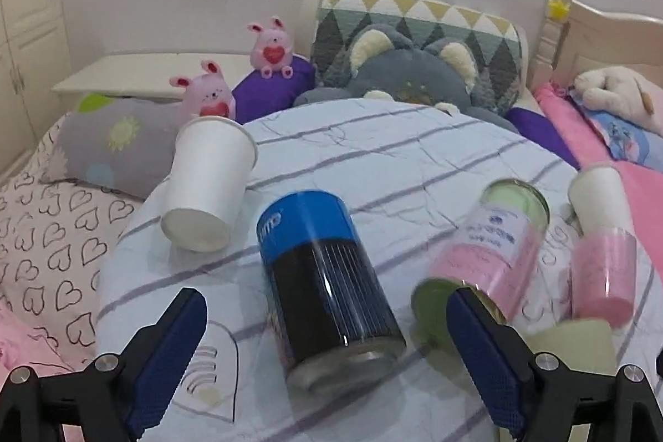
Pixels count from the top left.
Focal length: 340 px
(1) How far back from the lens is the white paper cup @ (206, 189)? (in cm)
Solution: 22.6 cm
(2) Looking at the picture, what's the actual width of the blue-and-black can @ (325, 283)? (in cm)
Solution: 6.0 cm
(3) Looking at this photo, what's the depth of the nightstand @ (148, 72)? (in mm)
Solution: 1162 mm
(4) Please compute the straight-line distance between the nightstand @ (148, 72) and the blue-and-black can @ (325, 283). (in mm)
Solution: 1329 mm
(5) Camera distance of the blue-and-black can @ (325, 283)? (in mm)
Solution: 166 mm
